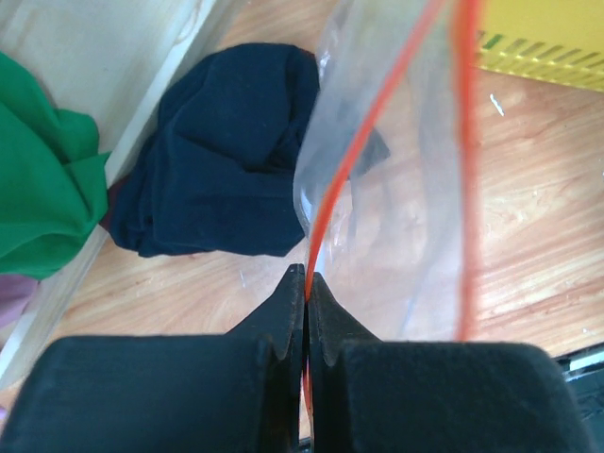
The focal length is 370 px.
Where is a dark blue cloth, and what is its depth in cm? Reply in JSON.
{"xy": [209, 186], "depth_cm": 30.7}
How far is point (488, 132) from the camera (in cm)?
40.5
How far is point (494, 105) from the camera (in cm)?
40.2
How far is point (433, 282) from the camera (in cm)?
43.4
